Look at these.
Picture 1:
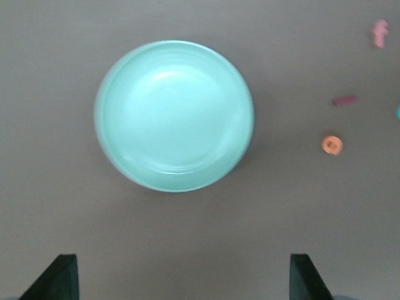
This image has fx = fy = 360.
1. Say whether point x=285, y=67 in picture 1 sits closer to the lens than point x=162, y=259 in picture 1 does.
yes
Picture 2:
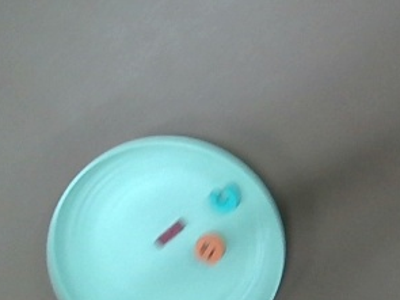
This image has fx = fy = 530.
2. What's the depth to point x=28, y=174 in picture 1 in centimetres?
50.0
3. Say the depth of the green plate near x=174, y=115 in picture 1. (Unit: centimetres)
47.6
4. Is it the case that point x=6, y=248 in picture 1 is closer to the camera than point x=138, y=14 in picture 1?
no
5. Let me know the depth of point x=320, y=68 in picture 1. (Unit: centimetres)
46.9
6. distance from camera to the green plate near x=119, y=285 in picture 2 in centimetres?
46.9
